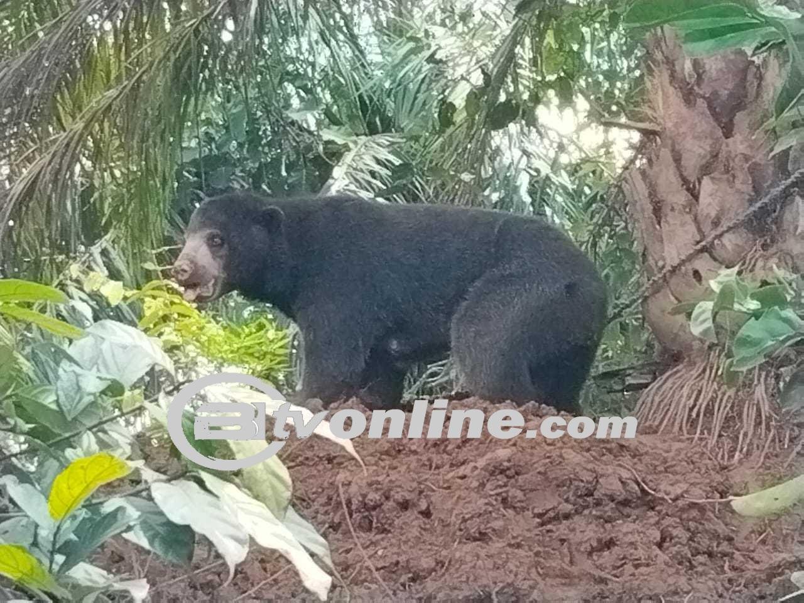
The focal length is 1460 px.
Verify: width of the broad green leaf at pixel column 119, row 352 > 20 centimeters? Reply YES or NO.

NO

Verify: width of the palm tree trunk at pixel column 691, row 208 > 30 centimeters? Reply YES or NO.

YES

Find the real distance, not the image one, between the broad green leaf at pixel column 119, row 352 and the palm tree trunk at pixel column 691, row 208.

168.7 centimeters

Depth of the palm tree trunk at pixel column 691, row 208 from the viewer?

394.6 centimeters

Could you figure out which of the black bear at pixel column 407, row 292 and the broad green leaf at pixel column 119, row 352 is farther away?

the black bear

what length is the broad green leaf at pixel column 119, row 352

20.9 centimeters

